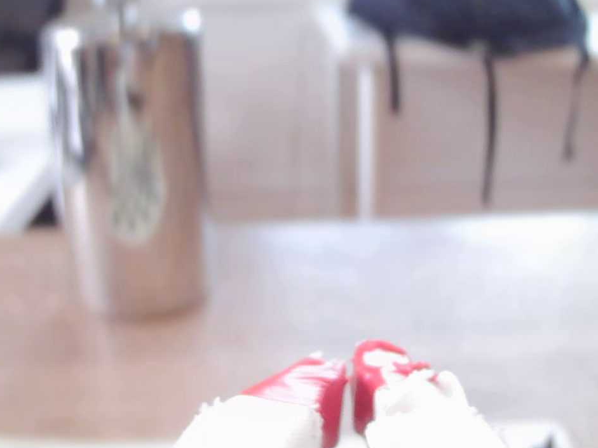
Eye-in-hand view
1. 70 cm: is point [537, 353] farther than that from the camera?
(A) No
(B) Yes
(A)
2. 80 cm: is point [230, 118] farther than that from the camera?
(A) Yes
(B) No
(A)
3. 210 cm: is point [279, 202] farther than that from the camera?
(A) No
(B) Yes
(A)
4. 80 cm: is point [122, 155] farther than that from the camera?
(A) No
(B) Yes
(A)
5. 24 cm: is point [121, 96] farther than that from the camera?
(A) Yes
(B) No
(A)
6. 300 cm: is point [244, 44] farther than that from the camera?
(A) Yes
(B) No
(B)
